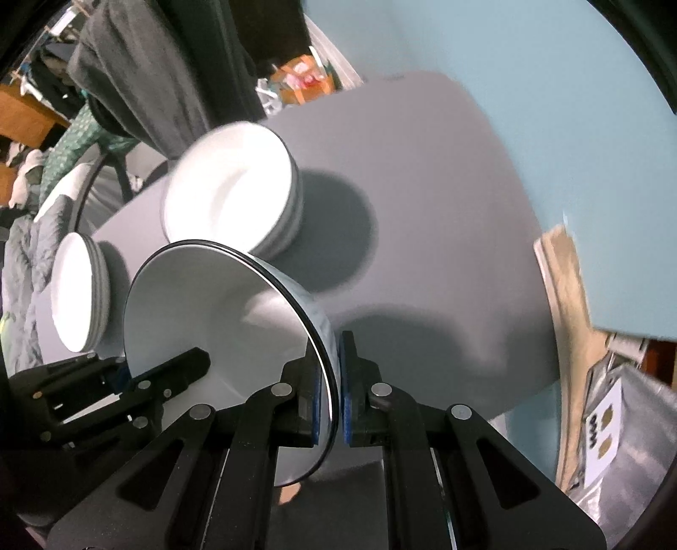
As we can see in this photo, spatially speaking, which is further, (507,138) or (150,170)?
(150,170)

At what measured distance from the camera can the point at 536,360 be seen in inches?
8.52

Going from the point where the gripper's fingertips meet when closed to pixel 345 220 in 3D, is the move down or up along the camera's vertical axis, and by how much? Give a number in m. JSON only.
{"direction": "up", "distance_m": 0.089}

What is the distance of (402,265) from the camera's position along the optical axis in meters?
0.24

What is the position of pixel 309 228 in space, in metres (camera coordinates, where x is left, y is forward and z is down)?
(0.019, 0.254, -0.046)

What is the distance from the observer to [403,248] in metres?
0.24

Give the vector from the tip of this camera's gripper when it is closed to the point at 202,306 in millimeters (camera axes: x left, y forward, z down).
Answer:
(78, 16, -18)

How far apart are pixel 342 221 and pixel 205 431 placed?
0.22 metres

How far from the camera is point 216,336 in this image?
155 millimetres

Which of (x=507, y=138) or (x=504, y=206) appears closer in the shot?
(x=507, y=138)

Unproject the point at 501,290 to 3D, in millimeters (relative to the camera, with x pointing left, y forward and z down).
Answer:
(-177, 227, 15)

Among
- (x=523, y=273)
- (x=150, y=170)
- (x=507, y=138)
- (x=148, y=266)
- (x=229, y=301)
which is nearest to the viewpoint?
(x=148, y=266)

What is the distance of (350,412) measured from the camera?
7.6 cm

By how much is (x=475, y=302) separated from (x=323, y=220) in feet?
0.57

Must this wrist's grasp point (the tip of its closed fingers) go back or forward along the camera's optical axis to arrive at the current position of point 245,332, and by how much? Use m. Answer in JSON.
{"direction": "forward", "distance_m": 0.027}

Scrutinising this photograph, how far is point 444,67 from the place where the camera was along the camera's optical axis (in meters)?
0.23

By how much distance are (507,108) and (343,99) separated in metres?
0.18

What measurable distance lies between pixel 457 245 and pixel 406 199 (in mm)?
68

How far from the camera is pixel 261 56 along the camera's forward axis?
0.72 metres

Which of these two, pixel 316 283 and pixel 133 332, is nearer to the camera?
pixel 133 332

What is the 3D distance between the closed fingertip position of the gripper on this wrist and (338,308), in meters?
0.12

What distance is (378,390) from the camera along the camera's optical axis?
0.269 ft

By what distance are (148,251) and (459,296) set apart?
36.8cm

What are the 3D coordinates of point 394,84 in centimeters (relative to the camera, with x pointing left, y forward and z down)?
(-8.0, 25.0, -23.1)

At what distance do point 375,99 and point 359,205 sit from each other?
0.14 m

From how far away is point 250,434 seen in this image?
60 mm

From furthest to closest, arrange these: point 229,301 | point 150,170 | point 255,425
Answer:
point 150,170 > point 229,301 > point 255,425
